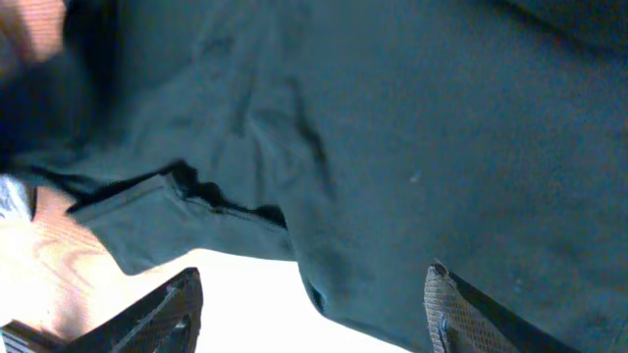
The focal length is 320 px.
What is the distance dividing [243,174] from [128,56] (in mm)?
178

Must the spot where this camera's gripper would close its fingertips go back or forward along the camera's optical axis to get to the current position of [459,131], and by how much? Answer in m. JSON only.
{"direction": "forward", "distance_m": 0.123}

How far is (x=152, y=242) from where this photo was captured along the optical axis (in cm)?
37.0

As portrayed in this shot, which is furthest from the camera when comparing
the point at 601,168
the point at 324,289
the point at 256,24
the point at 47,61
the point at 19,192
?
the point at 19,192

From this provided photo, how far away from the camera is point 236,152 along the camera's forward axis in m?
0.298

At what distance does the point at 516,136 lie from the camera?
20.4 cm

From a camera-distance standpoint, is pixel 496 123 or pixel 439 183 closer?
pixel 496 123

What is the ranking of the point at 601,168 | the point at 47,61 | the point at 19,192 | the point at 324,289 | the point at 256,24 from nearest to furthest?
the point at 601,168 → the point at 256,24 → the point at 324,289 → the point at 47,61 → the point at 19,192

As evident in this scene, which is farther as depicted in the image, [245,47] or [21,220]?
[21,220]

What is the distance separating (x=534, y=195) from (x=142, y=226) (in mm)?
381

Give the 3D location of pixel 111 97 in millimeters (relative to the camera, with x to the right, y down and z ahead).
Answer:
(-221, -86, 349)

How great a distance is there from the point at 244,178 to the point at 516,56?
231 millimetres

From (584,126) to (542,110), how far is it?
0.079 ft

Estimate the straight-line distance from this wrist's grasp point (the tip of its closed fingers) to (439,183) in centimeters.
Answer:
16.7

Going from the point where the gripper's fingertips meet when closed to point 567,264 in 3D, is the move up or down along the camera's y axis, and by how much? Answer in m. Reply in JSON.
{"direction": "down", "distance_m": 0.024}

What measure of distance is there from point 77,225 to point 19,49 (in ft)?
0.781

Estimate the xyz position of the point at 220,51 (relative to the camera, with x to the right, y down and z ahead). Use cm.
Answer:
(-8.0, -11.0, 28.1)

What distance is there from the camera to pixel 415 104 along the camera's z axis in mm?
225

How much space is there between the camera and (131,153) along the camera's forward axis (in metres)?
0.356

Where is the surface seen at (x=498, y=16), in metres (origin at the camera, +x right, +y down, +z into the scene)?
(0.115, -0.098, 0.193)

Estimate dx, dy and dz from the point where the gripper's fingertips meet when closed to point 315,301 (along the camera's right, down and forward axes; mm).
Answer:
(4, 84, 203)

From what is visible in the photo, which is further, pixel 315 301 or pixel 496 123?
pixel 315 301

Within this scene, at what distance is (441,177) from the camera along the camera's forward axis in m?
0.229

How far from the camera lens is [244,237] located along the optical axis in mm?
319

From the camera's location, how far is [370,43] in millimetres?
228

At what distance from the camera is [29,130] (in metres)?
0.390

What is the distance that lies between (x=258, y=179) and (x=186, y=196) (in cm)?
9.1
